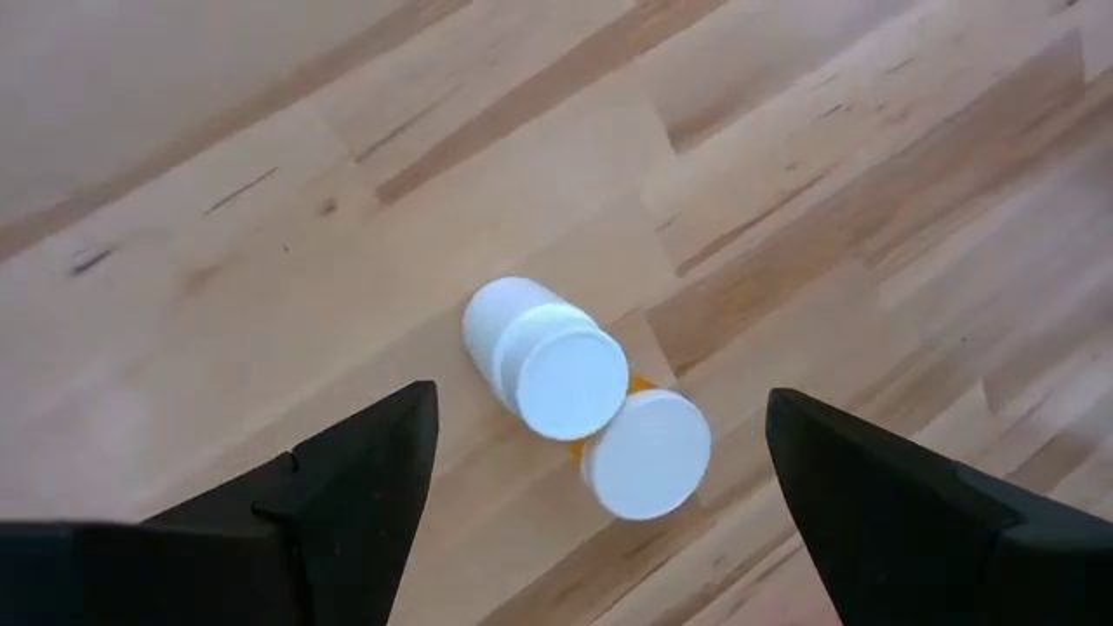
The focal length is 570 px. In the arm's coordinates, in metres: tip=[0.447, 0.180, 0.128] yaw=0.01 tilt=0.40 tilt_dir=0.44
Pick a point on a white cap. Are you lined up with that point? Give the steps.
White cap: pixel (647, 458)
Spot straight below the gripper: (524, 349)
Gap right in the image ≈ 0.043 m
Gap up in the image ≈ -0.041 m
Image right, in the arm's axes = (cos(yaw), sin(yaw)) = (cos(0.01), sin(0.01)) = (1.000, 0.010)
Image up, in the arm's axes = (-sin(yaw), cos(yaw)) = (-0.010, 1.000)
Move = gap right × image right + gap up × image up = 0.043 × (1.000, 0.010) + (-0.041) × (-0.010, 1.000) = (0.043, -0.041) m
New position = tip + move = (0.447, 0.180) + (0.043, -0.041) = (0.490, 0.139) m
Distance to move = √(0.043² + (-0.041)²) = 0.059 m
Lined up (within 0.02 m)? 0.059 ≥ 0.02, so no
